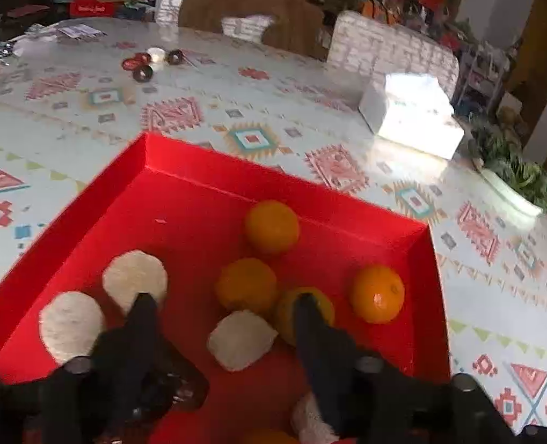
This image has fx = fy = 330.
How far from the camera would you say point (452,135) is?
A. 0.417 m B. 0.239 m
A.
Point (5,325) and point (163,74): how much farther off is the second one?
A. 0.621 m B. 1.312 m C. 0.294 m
C.
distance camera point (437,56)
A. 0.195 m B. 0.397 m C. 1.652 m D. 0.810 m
D.
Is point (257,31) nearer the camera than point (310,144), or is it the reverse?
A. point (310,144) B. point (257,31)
A.
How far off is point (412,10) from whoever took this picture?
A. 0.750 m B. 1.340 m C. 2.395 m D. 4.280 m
C.
